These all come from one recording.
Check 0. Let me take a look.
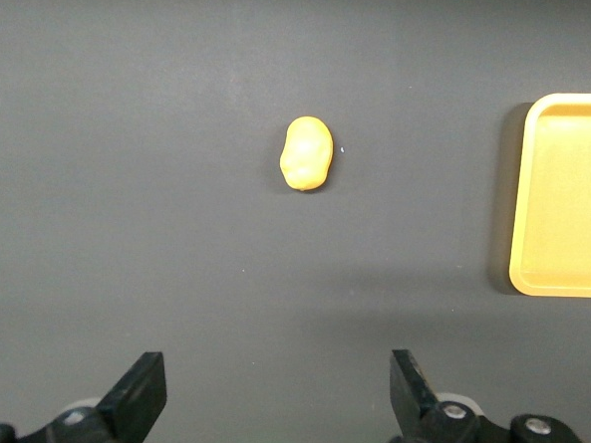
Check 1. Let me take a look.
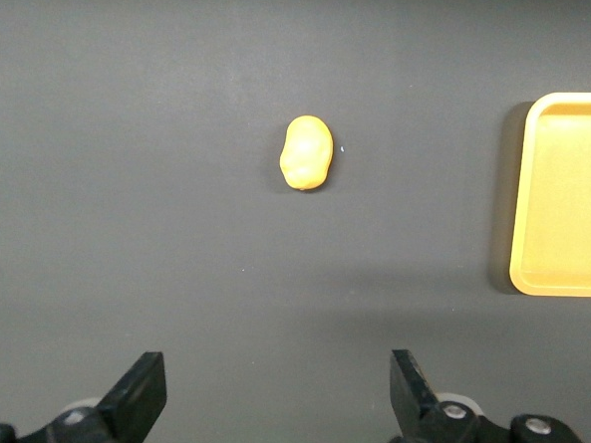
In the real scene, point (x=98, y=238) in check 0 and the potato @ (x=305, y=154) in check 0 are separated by 33.3 centimetres, point to point.
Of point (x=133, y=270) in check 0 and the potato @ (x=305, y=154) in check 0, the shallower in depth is the potato @ (x=305, y=154) in check 0.
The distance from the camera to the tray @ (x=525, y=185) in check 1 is 49.1 centimetres.
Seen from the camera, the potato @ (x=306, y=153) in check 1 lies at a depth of 48.4 centimetres.
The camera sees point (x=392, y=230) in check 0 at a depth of 54.2 centimetres.
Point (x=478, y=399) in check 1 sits 57.0 centimetres from the camera.
